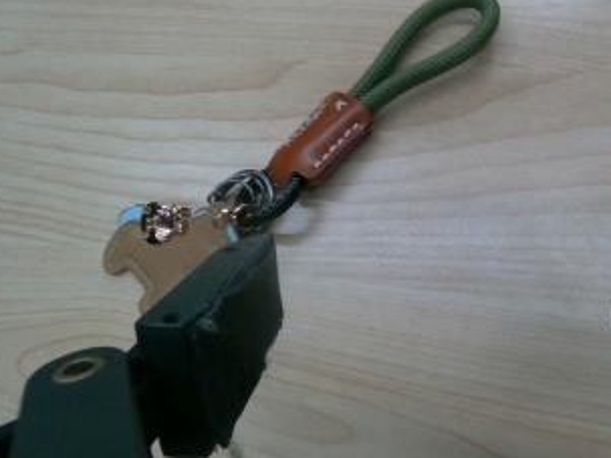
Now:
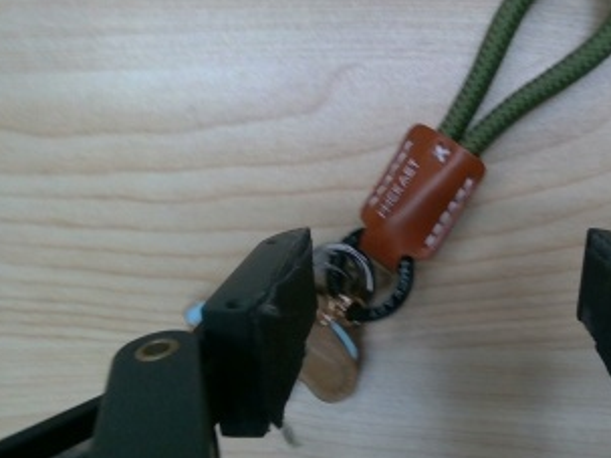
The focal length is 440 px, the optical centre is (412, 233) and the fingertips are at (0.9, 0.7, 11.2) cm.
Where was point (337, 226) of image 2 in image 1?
[260, 167]
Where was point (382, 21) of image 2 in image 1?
[327, 37]
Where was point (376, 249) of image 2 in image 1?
[277, 172]
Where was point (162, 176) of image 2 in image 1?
[147, 122]
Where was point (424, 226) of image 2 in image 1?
[316, 155]
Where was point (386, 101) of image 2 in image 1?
[318, 85]
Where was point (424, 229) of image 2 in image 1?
[315, 156]
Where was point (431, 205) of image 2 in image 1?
[324, 140]
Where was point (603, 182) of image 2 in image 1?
[473, 150]
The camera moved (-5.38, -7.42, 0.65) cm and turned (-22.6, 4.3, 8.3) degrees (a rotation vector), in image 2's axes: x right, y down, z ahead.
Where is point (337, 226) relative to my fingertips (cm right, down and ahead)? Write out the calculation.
Same point in image 1: (260, 167)
Lens distortion: small
With the camera's turn undone = (260, 167) rotated by (22.6, -4.3, -8.3) degrees = (173, -6)
Disparity in y = -6 - 226 = -232 px
Pixels from centre = -6 - 233 = -239 px
Depth = (focal length * move down - pixels from centre * move ahead) / disparity = (440 * (-7.42) - (-239) * 0.65) / (-232) = (-3264.8 - (-155.35)) / (-232) = -3109.45 / (-232) = 13.4 cm
Right of the camera = (x - centre x) * depth / focal length = (337 - 412) * 13.4 / 440 = -2.3 cm
Down from the camera = (y - centre y) * depth / focal length = (226 - 233) * 13.4 / 440 = -0.2 cm
Offset = (right, down, depth) - fingertips = (-2.3, -0.2, 13.4) - (0.9, 0.7, 11.2) = (-3.2, -0.9, 2.2) cm
Would closing now pinch that exact spot? no
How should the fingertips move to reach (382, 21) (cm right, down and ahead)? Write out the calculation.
Same point in image 1: (327, 37)
Lens distortion: small
With the camera's turn undone = (327, 37) rotated by (22.6, -4.3, -8.3) degrees = (205, -216)
Disparity in y = -216 - 21 = -237 px
Pixels from centre = -216 - 233 = -449 px
Depth = (focal length * move down - pixels from centre * move ahead) / disparity = (440 * (-7.42) - (-449) * 0.65) / (-237) = (-3264.8 - (-291.85)) / (-237) = -2972.95 / (-237) = 12.5 cm
Right of the camera = (x - centre x) * depth / focal length = (382 - 412) * 12.5 / 440 = -0.9 cm
Down from the camera = (y - centre y) * depth / focal length = (21 - 233) * 12.5 / 440 = -6.0 cm
Offset = (right, down, depth) - fingertips = (-0.9, -6.0, 12.5) - (0.9, 0.7, 11.2) = (-1.8, -6.7, 1.3) cm
Would closing now pinch that exact spot? no
